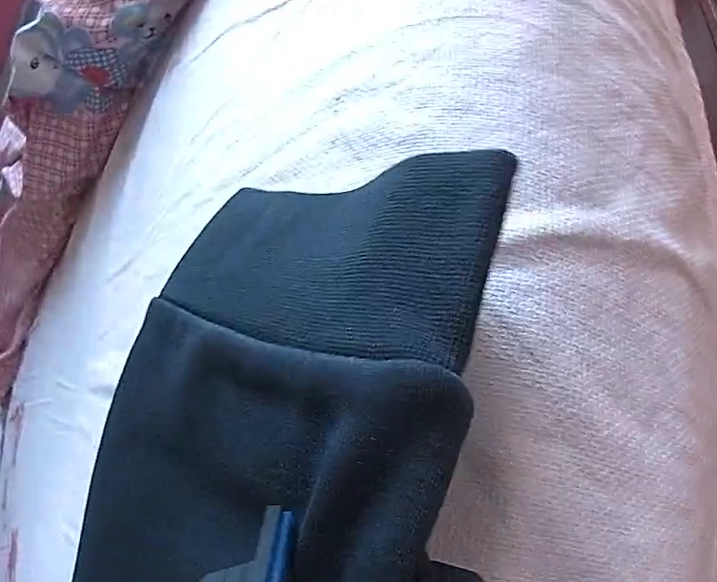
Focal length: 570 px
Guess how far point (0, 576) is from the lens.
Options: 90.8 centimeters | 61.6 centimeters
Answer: 61.6 centimeters
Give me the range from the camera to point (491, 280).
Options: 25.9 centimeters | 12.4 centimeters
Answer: 12.4 centimeters
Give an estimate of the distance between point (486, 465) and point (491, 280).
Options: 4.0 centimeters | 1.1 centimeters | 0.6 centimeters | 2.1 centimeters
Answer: 4.0 centimeters
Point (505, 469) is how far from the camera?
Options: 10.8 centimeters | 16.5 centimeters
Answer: 10.8 centimeters
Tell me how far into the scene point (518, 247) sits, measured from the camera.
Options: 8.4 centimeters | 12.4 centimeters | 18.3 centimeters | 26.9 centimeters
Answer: 12.4 centimeters
